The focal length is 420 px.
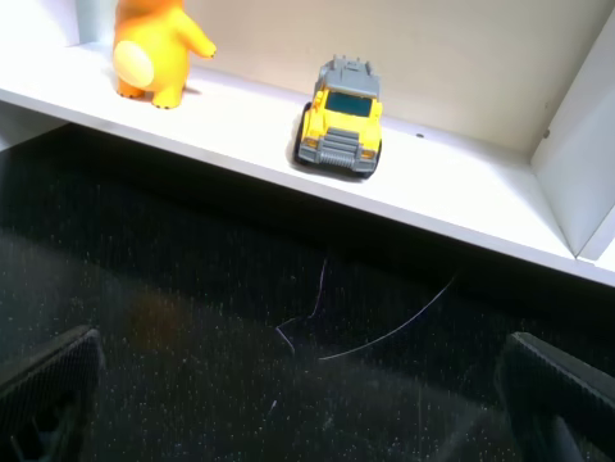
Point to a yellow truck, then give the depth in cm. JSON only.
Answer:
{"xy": [342, 113], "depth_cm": 29.7}

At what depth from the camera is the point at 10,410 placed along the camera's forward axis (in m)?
0.065

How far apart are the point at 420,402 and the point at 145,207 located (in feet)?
0.963

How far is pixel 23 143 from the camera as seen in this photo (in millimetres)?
449

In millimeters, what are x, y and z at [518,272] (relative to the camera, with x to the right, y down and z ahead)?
(206, 41, 423)

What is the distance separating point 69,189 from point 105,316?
18.0 cm

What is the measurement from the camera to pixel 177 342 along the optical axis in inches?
10.83

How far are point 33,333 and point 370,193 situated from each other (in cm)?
25.0

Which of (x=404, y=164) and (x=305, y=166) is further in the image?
(x=404, y=164)

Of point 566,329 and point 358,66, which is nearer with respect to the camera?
point 358,66

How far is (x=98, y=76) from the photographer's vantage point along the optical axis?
40.5 centimetres

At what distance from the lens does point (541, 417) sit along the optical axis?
0.282 ft

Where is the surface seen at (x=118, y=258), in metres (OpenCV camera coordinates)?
(-0.155, 0.023, 0.329)

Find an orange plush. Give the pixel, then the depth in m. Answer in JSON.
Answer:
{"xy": [156, 51], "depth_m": 0.335}

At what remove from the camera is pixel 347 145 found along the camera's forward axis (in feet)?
0.954

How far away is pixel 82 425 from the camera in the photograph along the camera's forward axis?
0.290ft

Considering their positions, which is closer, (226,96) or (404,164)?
(404,164)

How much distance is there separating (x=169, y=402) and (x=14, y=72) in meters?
0.350

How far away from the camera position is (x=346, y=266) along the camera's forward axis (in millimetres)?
382
